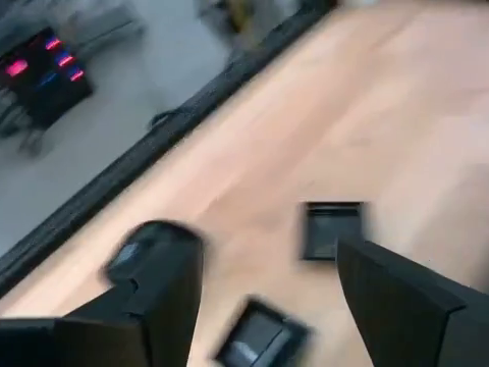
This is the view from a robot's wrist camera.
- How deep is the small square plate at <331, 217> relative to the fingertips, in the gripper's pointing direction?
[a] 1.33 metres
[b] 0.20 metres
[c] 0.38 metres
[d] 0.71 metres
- b
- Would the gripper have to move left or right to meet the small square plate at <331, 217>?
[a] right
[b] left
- a
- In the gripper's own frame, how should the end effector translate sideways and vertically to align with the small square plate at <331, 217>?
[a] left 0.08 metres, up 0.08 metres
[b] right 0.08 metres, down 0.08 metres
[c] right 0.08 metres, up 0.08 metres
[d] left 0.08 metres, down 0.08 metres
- b
